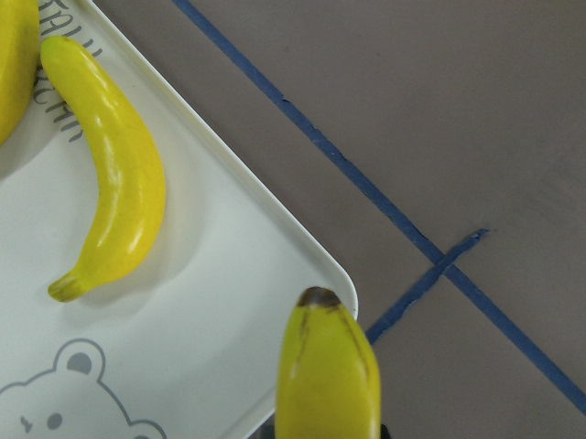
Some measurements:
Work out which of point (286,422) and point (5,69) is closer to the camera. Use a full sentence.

From the camera's viewpoint, the closer of point (286,422) and point (5,69) is point (286,422).

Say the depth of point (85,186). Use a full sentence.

The distance from the camera to point (85,186) is 31.2 centimeters.

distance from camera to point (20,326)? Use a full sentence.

In camera coordinates, point (20,326) has a depth of 29.2 centimeters.

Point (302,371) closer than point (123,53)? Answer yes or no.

yes

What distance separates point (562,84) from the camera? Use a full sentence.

In camera coordinates, point (562,84) has a depth of 31.6 centimeters.

